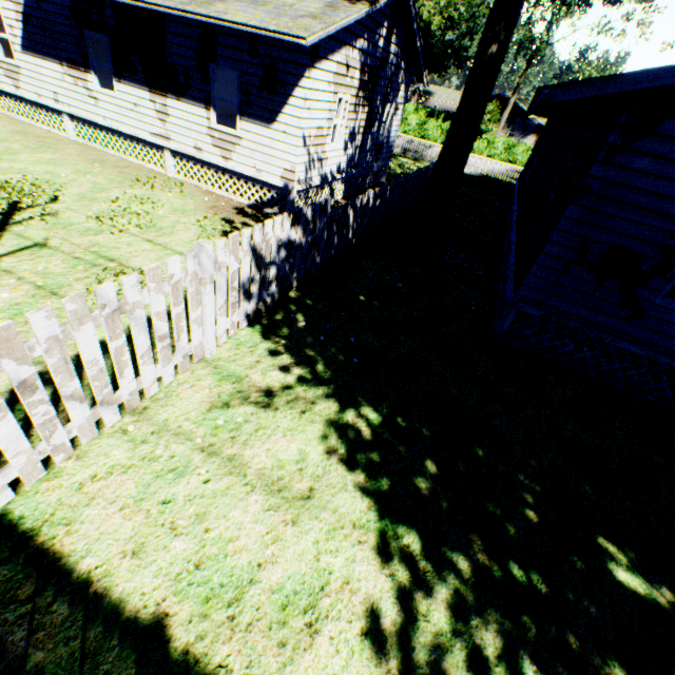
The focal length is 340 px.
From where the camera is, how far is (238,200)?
11570mm

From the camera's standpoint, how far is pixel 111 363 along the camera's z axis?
16.7 feet

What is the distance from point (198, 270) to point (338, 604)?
4.13 meters

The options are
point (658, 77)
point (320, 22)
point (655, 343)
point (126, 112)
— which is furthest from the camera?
point (126, 112)

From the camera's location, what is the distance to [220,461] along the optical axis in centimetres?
421

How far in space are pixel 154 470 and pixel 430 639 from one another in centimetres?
340

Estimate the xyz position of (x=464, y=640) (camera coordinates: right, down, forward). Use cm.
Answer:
(123, 294, 327)

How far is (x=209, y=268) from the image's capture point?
466 cm

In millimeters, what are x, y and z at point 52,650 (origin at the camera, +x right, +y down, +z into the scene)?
(-2283, 2503, 2701)

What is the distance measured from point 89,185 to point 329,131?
7613 mm

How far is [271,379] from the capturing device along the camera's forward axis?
17.9ft

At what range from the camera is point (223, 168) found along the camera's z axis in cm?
1123

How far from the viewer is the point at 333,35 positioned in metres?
9.11

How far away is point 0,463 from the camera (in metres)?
3.70

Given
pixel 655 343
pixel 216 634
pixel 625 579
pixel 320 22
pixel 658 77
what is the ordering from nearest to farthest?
pixel 216 634, pixel 625 579, pixel 658 77, pixel 655 343, pixel 320 22

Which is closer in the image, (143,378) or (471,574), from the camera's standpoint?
(471,574)

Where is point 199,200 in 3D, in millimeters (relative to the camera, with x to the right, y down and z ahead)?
(-4492, -4458, 11016)

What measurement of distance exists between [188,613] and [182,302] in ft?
11.0

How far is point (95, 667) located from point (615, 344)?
8.75m

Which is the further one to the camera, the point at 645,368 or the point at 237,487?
the point at 645,368

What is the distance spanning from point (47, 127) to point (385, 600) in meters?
20.3

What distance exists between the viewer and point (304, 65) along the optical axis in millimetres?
8672

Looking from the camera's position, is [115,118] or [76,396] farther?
[115,118]
